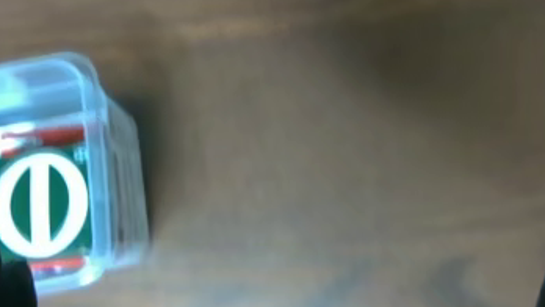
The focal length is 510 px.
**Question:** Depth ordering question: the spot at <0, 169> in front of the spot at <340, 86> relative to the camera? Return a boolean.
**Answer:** true

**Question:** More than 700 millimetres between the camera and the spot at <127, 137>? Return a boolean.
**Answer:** false

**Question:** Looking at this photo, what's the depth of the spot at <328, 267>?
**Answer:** roughly 352 millimetres

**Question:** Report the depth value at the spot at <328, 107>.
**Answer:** roughly 370 millimetres

